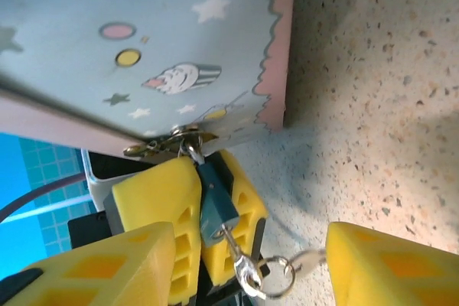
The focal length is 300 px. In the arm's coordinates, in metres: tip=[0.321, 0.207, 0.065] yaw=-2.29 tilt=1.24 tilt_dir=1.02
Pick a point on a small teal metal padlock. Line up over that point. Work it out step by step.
Small teal metal padlock: pixel (215, 208)
Going straight down, the gripper lands at: (399, 189)
Gap right in the picture ≈ -0.017 m
Gap up in the picture ≈ -0.003 m
Picture right, in the arm's axes = (cos(yaw), sin(yaw)) = (cos(-2.29), sin(-2.29)) = (-0.659, -0.752)
Picture up, in the arm's axes = (-sin(yaw), cos(yaw)) = (0.752, -0.659)
Move = gap right × picture right + gap up × picture up = -0.017 × (-0.659, -0.752) + (-0.003) × (0.752, -0.659) = (0.009, 0.015) m
Target = tip + move = (0.321, 0.207) + (0.009, 0.015) = (0.330, 0.222) m
Length of the move = √(0.009² + 0.015²) = 0.017 m
Lined up before moving (within 0.02 m)? 0.017 < 0.02, so yes
